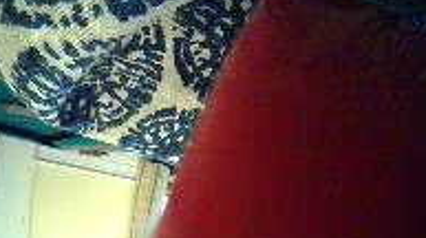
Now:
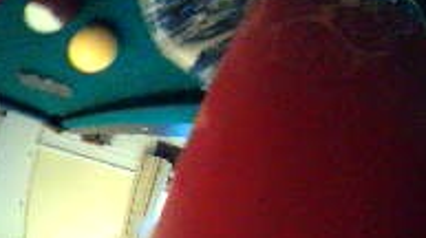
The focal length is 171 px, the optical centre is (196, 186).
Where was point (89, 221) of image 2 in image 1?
[93, 232]
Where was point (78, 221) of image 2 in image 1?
[82, 233]
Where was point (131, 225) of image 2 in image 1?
[134, 233]
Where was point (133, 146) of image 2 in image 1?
[131, 155]
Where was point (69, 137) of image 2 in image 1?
[65, 152]
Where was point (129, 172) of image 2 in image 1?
[129, 181]
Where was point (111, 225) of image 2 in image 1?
[115, 234]
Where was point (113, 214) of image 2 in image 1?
[116, 224]
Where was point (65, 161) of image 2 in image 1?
[64, 175]
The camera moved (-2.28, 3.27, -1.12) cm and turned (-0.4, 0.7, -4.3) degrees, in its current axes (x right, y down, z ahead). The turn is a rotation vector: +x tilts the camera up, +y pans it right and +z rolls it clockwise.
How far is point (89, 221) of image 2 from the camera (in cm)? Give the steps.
Match in image 1: (93, 232)
Lens distortion: too large to triangulate
Depth by eye ≈ 226.3 cm
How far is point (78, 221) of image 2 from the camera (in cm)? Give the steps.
Match in image 1: (82, 233)
Lens distortion: too large to triangulate
Depth by eye ≈ 218.6 cm
